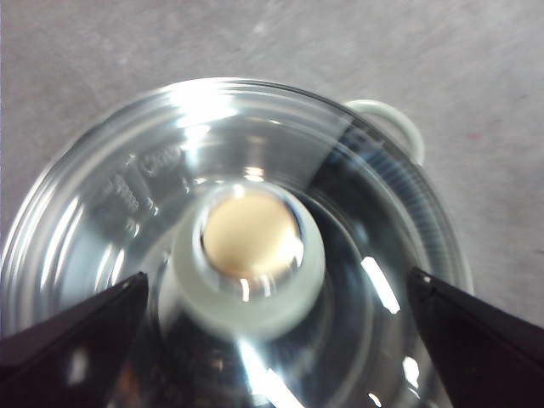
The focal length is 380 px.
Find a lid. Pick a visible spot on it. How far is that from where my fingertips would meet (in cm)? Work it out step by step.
Where the fingertips would meet: pixel (278, 282), depth ≈ 13.3 cm
Lid: pixel (230, 246), depth ≈ 16.0 cm
Forward = object depth - fingertip depth = 16.0 - 13.3 = 2.7 cm
Right of the fingertips ≈ -2.0 cm
Down from the fingertips ≈ -0.9 cm
Straight-line distance = √(forward² + right² + down²) = √(2.7² + (-2.0)² + (-0.9)²) = 3.5 cm
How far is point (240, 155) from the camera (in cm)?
27.5
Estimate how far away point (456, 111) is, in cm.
43.8
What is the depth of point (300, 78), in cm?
43.5
